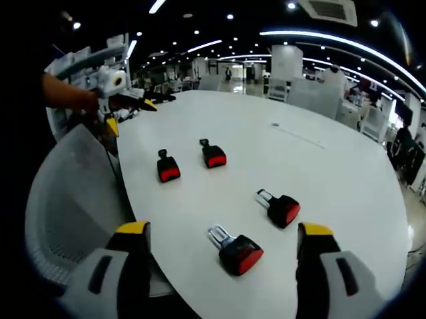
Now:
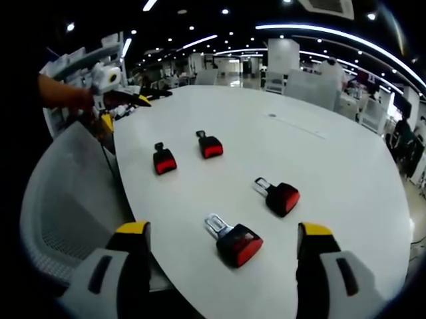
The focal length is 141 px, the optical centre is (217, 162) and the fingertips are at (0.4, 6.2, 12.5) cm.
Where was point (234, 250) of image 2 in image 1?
[237, 259]
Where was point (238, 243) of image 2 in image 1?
[240, 253]
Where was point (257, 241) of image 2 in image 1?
[258, 251]
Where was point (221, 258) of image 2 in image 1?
[223, 266]
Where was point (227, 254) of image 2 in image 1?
[229, 262]
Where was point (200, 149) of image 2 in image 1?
[204, 158]
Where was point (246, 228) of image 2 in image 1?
[248, 239]
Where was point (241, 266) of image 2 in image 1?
[242, 274]
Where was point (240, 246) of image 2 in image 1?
[242, 256]
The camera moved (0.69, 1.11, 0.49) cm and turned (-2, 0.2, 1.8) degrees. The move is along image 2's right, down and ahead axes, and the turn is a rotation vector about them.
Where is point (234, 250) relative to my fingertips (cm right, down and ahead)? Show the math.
Match in image 1: (237, 259)
Lens distortion: too large to triangulate
Depth by eye ~ 14.7 cm
Right of the camera ~ 2.1 cm
Down from the camera ~ 10.7 cm
From the fingertips = (right, down, depth) - fingertips = (2.1, 10.7, 14.7) - (0.4, 6.2, 12.5) = (1.7, 4.5, 2.2) cm
Between the fingers? no
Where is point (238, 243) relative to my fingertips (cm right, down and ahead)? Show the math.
Match in image 1: (240, 253)
Lens distortion: too large to triangulate
Depth by eye ~ 15.2 cm
Right of the camera ~ 2.6 cm
Down from the camera ~ 10.0 cm
From the fingertips = (right, down, depth) - fingertips = (2.6, 10.0, 15.2) - (0.4, 6.2, 12.5) = (2.2, 3.8, 2.7) cm
Between the fingers? no
